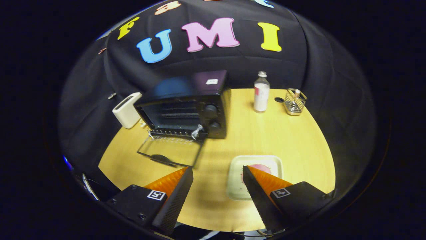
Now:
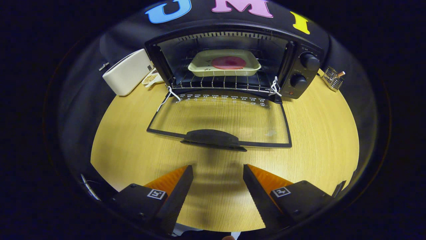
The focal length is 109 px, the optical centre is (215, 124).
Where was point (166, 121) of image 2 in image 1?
[148, 149]
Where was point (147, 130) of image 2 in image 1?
[137, 152]
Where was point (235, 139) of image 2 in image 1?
[168, 160]
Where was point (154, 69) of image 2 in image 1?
hidden
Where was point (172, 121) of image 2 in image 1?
[151, 150]
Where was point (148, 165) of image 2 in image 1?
[135, 171]
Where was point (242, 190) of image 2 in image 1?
hidden
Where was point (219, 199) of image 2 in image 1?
hidden
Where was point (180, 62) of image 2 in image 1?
[156, 114]
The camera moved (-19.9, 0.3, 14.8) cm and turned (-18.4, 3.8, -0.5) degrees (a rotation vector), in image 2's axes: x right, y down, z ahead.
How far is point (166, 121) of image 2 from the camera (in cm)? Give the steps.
Match in image 1: (148, 149)
Lens distortion: too large to triangulate
Depth ≈ 24.8 cm
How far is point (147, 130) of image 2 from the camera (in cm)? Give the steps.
Match in image 1: (137, 152)
Lens distortion: too large to triangulate
Depth ≈ 22.7 cm
